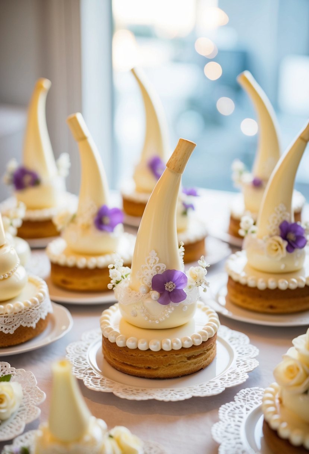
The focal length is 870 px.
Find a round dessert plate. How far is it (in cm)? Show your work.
Pixel: (171, 388)
Endpoints: (73, 372), (257, 365)
Size in pixels = √((257 − 73)² + (372 − 365)²) = 184 px
Actual size ≈ 13.2 cm
Distance = focal length × actual size / size in pixels = 870 × 13.2 / 184 = 62.4 cm
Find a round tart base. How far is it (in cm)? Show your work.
Pixel: (160, 345)
Endpoints: (102, 346), (215, 344)
Size in pixels = √((215 − 102)² + (346 − 344)²) = 113 px
Actual size ≈ 8.2 cm
Distance = focal length × actual size / size in pixels = 870 × 8.2 / 113 = 63.1 cm
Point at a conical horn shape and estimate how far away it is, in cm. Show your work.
Pixel: (161, 216)
Endpoints: (136, 289), (183, 140)
Size in pixels = √((183 − 136)² + (289 − 140)²) = 156 px
Actual size ≈ 11.2 cm
Distance = focal length × actual size / size in pixels = 870 × 11.2 / 156 = 62.5 cm
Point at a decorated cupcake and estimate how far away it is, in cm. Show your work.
Pixel: (160, 293)
Endpoints: (154, 376), (180, 139)
Size in pixels = √((180 − 154)² + (376 − 139)²) = 238 px
Actual size ≈ 17.2 cm
Distance = focal length × actual size / size in pixels = 870 × 17.2 / 238 = 62.9 cm
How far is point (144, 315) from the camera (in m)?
0.63
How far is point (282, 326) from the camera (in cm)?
72.3
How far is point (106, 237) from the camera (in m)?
0.78
